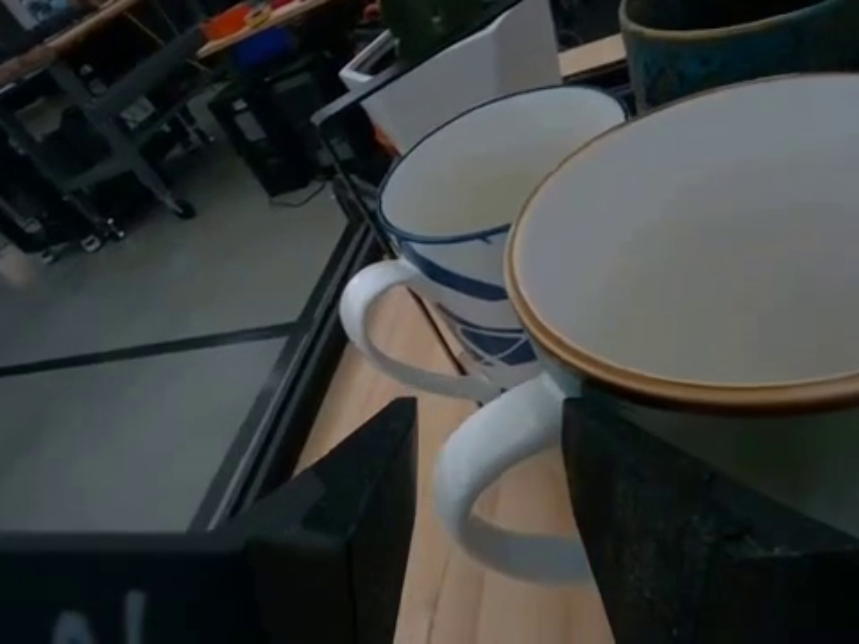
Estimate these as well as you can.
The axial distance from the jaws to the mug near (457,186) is 3.9 inches.
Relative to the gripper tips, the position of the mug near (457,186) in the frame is higher.
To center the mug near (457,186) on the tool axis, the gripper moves 0.3 inches to the left and 1.3 inches up.
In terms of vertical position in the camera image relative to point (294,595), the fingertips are further up.
